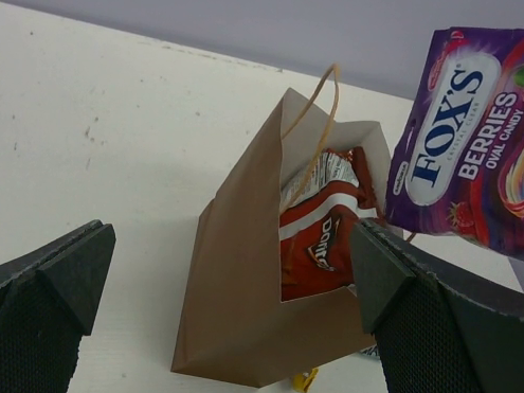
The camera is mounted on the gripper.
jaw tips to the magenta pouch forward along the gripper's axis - 75 mm
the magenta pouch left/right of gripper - Right
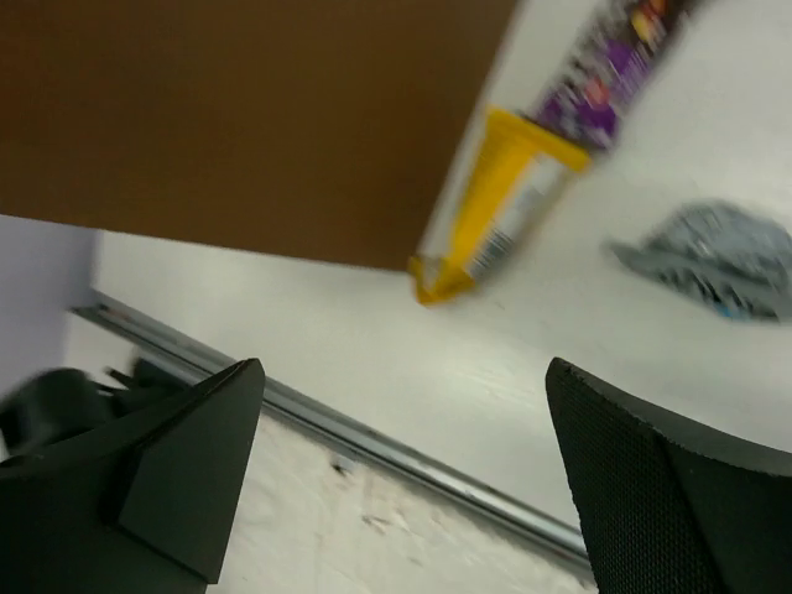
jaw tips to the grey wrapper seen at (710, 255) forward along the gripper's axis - 76 mm
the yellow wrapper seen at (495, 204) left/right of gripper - Right
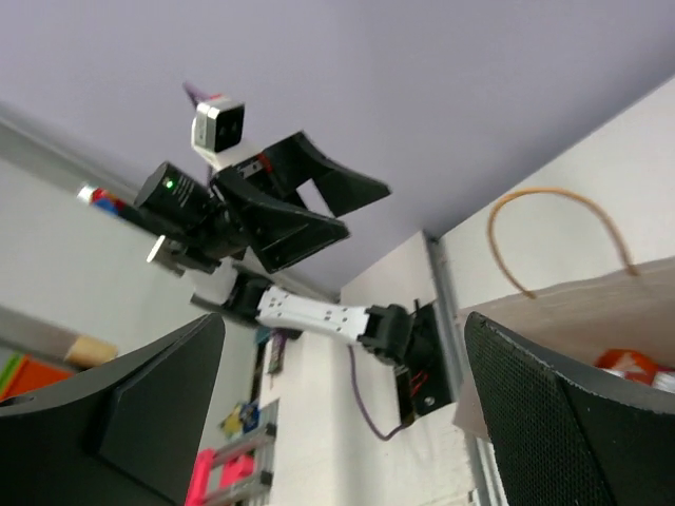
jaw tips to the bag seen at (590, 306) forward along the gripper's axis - 113 mm
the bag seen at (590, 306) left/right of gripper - Right
